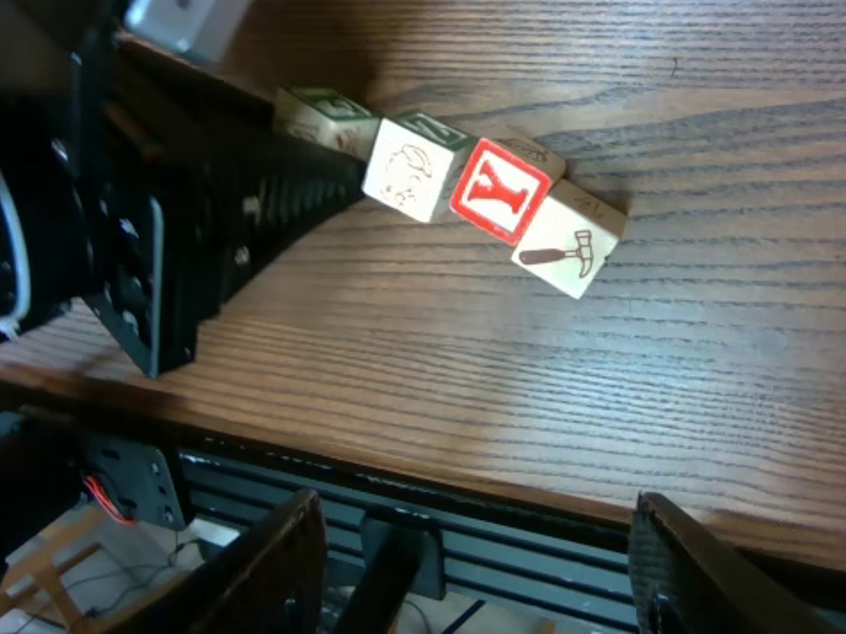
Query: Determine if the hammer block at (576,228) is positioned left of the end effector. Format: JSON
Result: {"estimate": false}
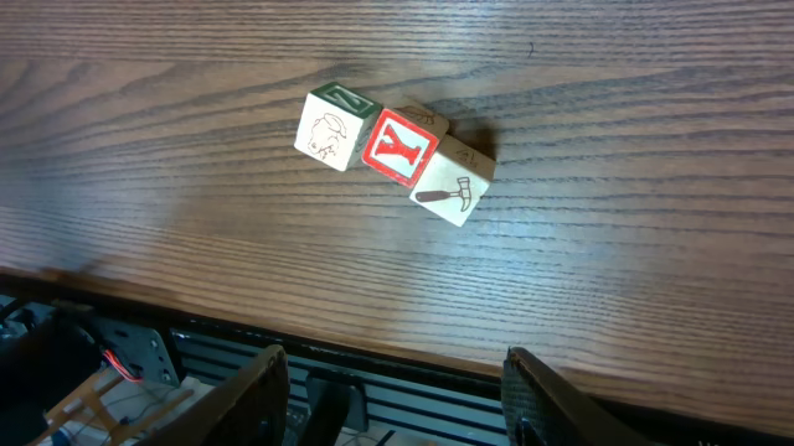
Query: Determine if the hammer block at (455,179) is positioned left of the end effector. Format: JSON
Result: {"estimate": false}
